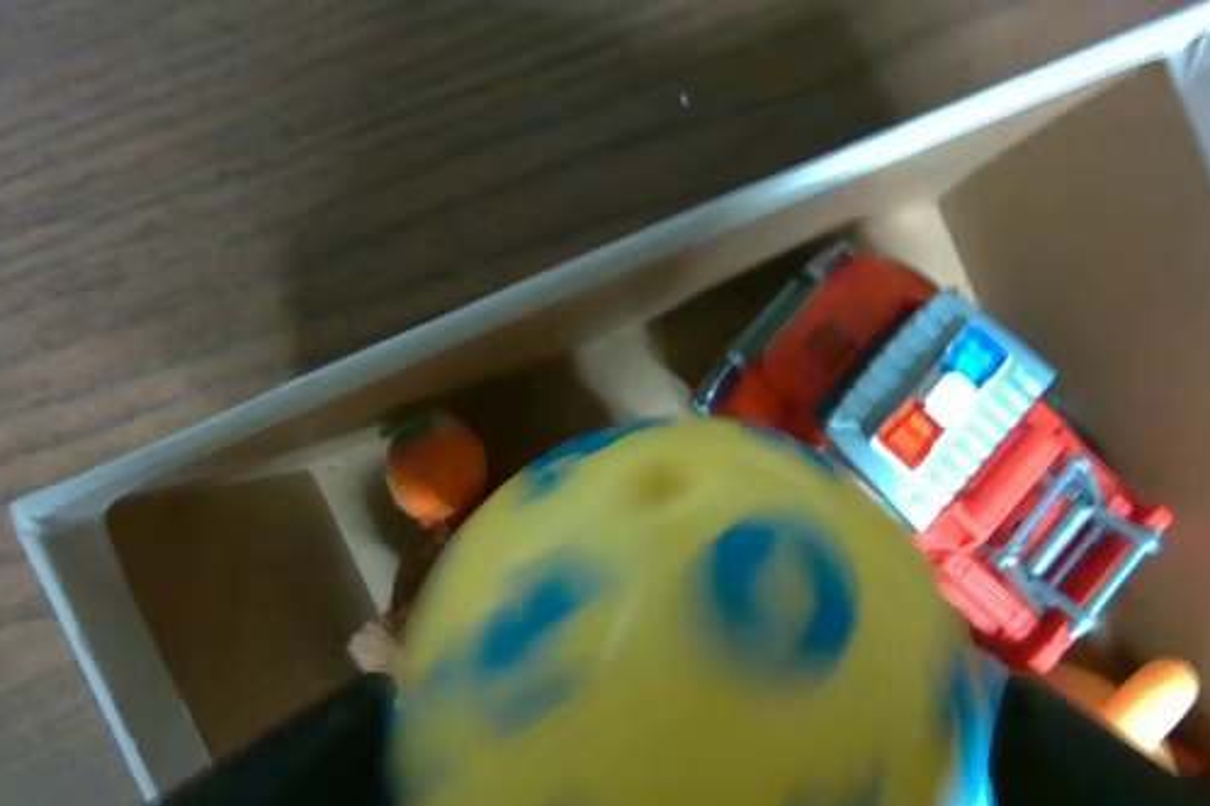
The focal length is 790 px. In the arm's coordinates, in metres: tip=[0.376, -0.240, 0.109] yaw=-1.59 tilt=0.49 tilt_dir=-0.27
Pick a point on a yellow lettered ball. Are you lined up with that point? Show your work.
Yellow lettered ball: pixel (686, 639)
Spot straight below the gripper: (675, 717)
Offset right in the picture ≈ -0.002 m
Offset up in the picture ≈ 0.013 m
Picture right, in the arm's axes = (cos(yaw), sin(yaw)) = (cos(-1.59), sin(-1.59)) = (-0.019, -1.000)
Picture up, in the arm's axes = (-sin(yaw), cos(yaw)) = (1.000, -0.019)
Move = offset right * picture right + offset up * picture up = -0.002 * (-0.019, -1.000) + 0.013 * (1.000, -0.019) = (0.013, 0.002) m
New position = tip + move = (0.376, -0.240) + (0.013, 0.002) = (0.389, -0.238) m
Length of the move = sqrt(0.013^2 + 0.002^2) = 0.013 m
Lined up (within 0.02 m)? 0.013 < 0.02, so yes
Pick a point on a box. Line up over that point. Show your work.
Box: pixel (1092, 195)
Spot straight below the gripper: (675, 717)
Offset right in the picture ≈ 0.086 m
Offset up in the picture ≈ 0.083 m
Picture right, in the arm's axes = (cos(yaw), sin(yaw)) = (cos(-1.59), sin(-1.59)) = (-0.019, -1.000)
Picture up, in the arm's axes = (-sin(yaw), cos(yaw)) = (1.000, -0.019)
Move = offset right * picture right + offset up * picture up = 0.086 * (-0.019, -1.000) + 0.083 * (1.000, -0.019) = (0.081, -0.088) m
New position = tip + move = (0.376, -0.240) + (0.081, -0.088) = (0.457, -0.328) m
Length of the move = sqrt(0.081^2 + (-0.088)^2) = 0.120 m
Already lined up (within 0.02 m)? 0.120 >= 0.02, so no
